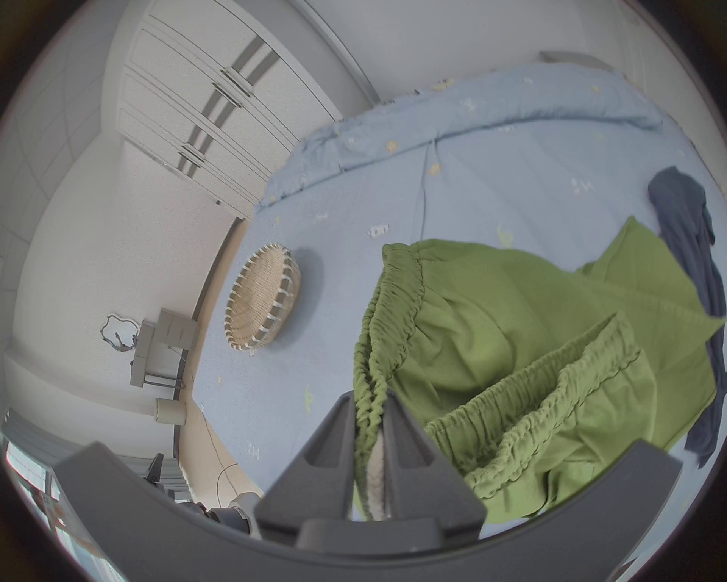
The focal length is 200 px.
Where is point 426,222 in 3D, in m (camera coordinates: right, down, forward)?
(0.116, -0.124, 0.338)

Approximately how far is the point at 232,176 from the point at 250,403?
172.3 centimetres

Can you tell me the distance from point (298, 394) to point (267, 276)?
35.1cm

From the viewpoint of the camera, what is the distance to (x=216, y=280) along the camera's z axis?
2.495 meters

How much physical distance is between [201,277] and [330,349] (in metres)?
3.205

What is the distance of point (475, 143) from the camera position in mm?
349

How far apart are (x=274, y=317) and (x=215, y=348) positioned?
1.643ft

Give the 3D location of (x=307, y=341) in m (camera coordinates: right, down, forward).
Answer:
(-0.111, 0.099, 0.376)

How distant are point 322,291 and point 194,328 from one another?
2.875m

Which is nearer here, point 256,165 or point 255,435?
point 255,435

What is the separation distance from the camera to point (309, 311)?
404mm

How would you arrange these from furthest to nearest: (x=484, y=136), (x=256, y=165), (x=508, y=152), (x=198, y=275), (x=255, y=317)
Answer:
(x=198, y=275), (x=256, y=165), (x=255, y=317), (x=484, y=136), (x=508, y=152)

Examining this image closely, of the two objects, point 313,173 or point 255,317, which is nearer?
point 255,317

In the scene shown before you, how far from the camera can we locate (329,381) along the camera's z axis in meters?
0.314

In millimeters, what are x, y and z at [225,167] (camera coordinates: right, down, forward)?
(-1100, -986, 1206)

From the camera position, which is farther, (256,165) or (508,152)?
(256,165)

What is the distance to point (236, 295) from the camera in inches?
20.18

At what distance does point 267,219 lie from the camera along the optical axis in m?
0.791

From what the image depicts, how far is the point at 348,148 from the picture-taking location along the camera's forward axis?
558 mm

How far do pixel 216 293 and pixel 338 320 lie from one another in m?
2.764

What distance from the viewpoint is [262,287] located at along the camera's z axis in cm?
53.6

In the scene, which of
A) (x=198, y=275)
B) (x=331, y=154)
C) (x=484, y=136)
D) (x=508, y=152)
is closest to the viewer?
(x=508, y=152)

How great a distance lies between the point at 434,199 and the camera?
1.143 ft
